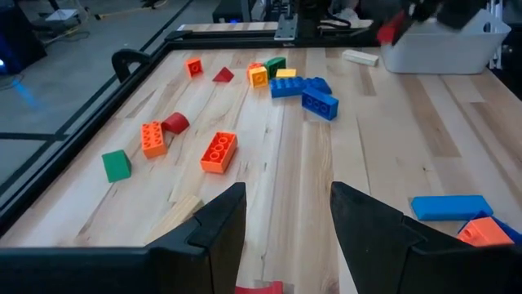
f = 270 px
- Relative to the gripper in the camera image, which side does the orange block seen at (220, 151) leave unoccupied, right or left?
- right
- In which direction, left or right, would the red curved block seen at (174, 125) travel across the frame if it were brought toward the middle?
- right
